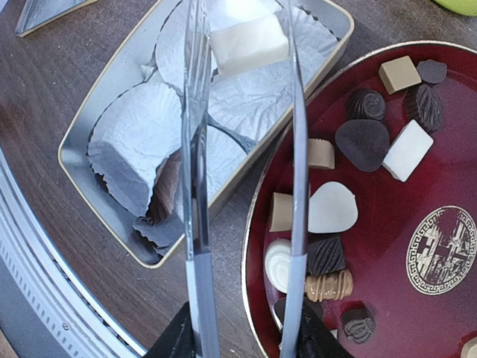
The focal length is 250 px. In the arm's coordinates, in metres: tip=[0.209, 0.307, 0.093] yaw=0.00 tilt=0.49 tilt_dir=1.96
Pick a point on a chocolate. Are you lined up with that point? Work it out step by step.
Chocolate: at (361, 139)
Where the gripper would land: (266, 265)
Error right in the picture ≈ 0.060 m
Error up in the picture ≈ 0.077 m
Picture right, in the arm's axes = (cos(yaw), sin(yaw)) = (cos(0.00), sin(0.00)) = (1.000, 0.000)
Picture up, in the arm's axes = (-sin(yaw), cos(yaw)) = (0.000, 1.000)
Move = error right × picture right + error up × picture up = 0.060 × (1.000, 0.000) + 0.077 × (0.000, 1.000) = (0.060, 0.077) m
New position = tip + move = (0.209, 0.307) + (0.060, 0.077) = (0.269, 0.384) m
Distance to move = √(0.060² + 0.077²) = 0.098 m
Lined up (within 0.02 m)? 0.098 ≥ 0.02, so no
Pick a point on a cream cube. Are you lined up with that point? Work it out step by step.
Cream cube: at (413, 142)
Where the gripper would land: (266, 265)
Error right in the picture ≈ 0.096 m
Error up in the picture ≈ 0.076 m
Picture right, in the arm's axes = (cos(yaw), sin(yaw)) = (cos(0.00), sin(0.00)) = (1.000, 0.000)
Picture up, in the arm's axes = (-sin(yaw), cos(yaw)) = (0.000, 1.000)
Move = error right × picture right + error up × picture up = 0.096 × (1.000, 0.000) + 0.076 × (0.000, 1.000) = (0.096, 0.076) m
New position = tip + move = (0.209, 0.307) + (0.096, 0.076) = (0.305, 0.383) m
Distance to move = √(0.096² + 0.076²) = 0.122 m
Lined up (within 0.02 m)? 0.122 ≥ 0.02, so no
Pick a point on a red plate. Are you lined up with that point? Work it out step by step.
Red plate: at (425, 317)
Where the gripper would land: (266, 265)
Error right in the picture ≈ 0.128 m
Error up in the picture ≈ -0.058 m
Picture right, in the arm's axes = (cos(yaw), sin(yaw)) = (cos(0.00), sin(0.00)) = (1.000, 0.000)
Picture up, in the arm's axes = (-sin(yaw), cos(yaw)) = (0.000, 1.000)
Move = error right × picture right + error up × picture up = 0.128 × (1.000, 0.000) + (-0.058) × (0.000, 1.000) = (0.128, -0.058) m
New position = tip + move = (0.209, 0.307) + (0.128, -0.058) = (0.337, 0.249) m
Distance to move = √(0.128² + (-0.058)²) = 0.141 m
Lined up (within 0.02 m)? 0.141 ≥ 0.02, so no
